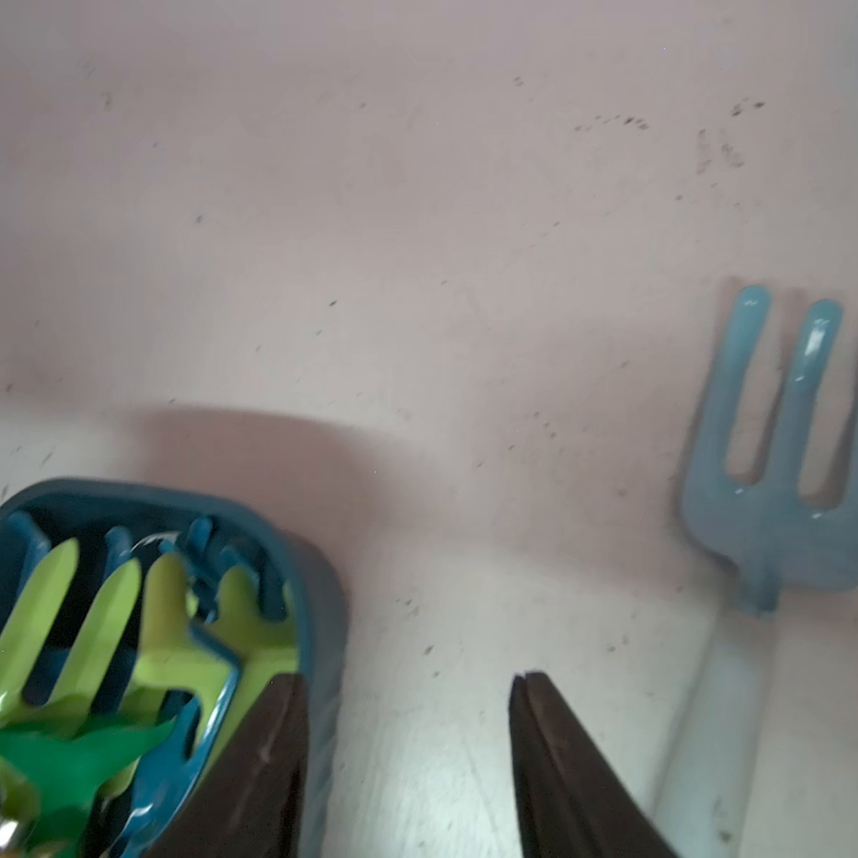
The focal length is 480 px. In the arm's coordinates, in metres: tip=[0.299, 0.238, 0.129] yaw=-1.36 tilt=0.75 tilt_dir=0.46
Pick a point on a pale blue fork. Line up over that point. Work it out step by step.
Pale blue fork: pixel (794, 475)
Going straight down, the gripper lands at: (488, 629)
Gap right in the image ≈ 0.122 m
Gap up in the image ≈ 0.057 m
Image right, in the arm's axes = (cos(yaw), sin(yaw)) = (cos(-1.36), sin(-1.36)) = (0.209, -0.978)
Image up, in the arm's axes = (-sin(yaw), cos(yaw)) = (0.978, 0.209)
Move = gap right · image right + gap up · image up = 0.122 · (0.209, -0.978) + 0.057 · (0.978, 0.209) = (0.081, -0.107) m
Goal = tip + move = (0.299, 0.238) + (0.081, -0.107) = (0.380, 0.131) m
Distance to move = √(0.081² + (-0.107)²) = 0.134 m
Lined up to begin with (within 0.02 m)? 0.134 ≥ 0.02, so no
